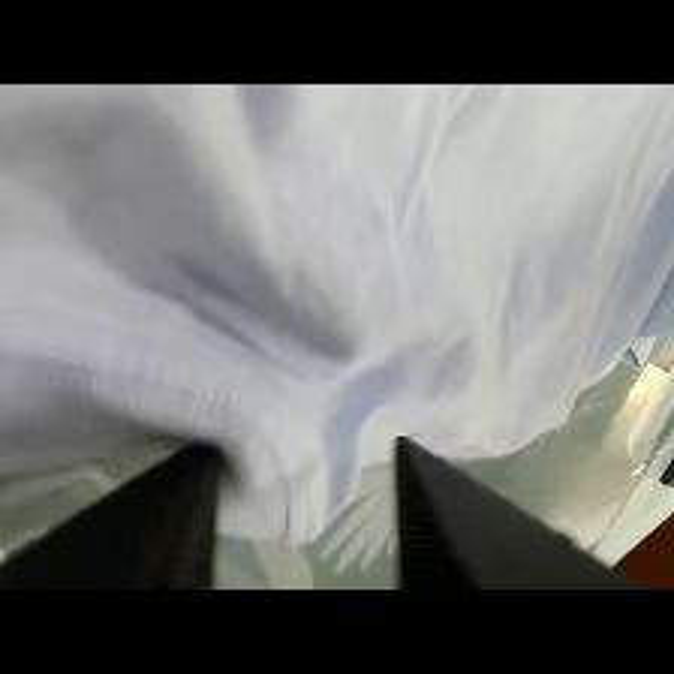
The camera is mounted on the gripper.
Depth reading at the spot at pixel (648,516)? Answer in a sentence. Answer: It's roughly 614 mm from the lens.
